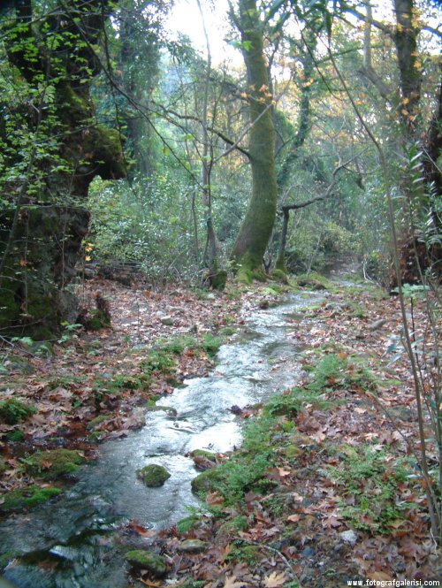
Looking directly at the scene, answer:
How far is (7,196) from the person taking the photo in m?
6.41

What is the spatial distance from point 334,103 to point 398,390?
19075 millimetres

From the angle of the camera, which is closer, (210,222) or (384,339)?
(384,339)

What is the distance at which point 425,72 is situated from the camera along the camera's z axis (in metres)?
12.7

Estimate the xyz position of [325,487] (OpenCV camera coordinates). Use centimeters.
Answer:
(80, 148, 371)

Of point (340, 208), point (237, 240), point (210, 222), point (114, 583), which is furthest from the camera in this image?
point (340, 208)

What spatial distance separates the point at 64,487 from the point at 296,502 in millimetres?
1999

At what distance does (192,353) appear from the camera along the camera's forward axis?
8.00 meters

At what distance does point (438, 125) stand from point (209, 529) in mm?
9772

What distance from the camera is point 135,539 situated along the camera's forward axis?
11.6 ft

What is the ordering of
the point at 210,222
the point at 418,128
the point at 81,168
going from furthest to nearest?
the point at 210,222 > the point at 418,128 > the point at 81,168

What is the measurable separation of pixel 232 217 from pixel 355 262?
7865mm

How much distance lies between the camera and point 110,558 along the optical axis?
3.31m

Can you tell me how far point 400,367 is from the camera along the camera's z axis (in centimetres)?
623

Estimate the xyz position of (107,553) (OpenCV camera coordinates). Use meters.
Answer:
(-0.79, 1.80, 3.36)

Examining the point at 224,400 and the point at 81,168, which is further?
the point at 81,168

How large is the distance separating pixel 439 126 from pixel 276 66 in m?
11.9

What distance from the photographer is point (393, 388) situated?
5445 millimetres

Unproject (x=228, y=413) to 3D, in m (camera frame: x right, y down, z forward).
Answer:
(0.09, 1.44, 5.84)

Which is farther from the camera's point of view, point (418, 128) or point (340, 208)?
point (340, 208)

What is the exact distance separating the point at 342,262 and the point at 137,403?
21.1m

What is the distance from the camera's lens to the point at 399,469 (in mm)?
3586

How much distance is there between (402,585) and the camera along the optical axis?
2514 mm
